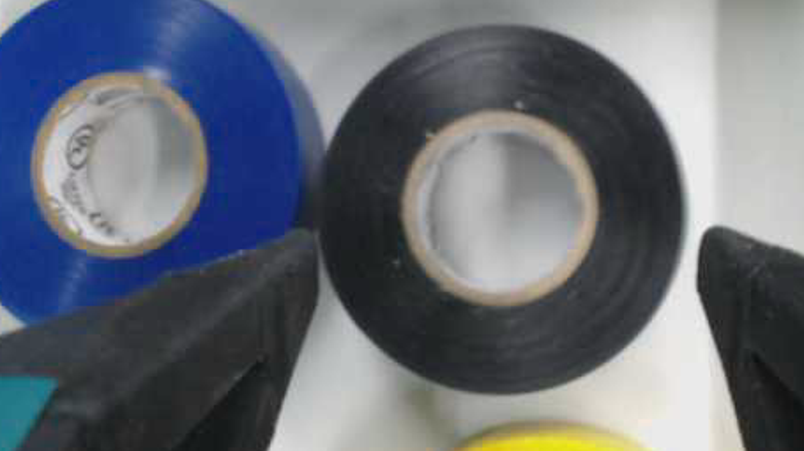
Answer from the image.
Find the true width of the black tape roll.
about 2.6 inches
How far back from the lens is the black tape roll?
about 8.2 inches
